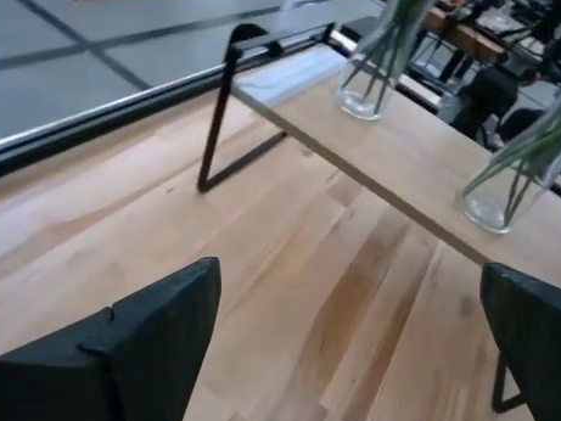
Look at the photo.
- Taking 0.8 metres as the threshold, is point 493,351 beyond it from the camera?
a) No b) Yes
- a)
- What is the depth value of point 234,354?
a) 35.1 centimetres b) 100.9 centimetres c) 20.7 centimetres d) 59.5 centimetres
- a)
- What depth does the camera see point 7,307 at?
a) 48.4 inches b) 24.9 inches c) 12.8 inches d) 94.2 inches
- c)
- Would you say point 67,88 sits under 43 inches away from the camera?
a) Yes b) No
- b)
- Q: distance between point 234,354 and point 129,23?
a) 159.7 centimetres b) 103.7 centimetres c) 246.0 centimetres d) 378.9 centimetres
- c)
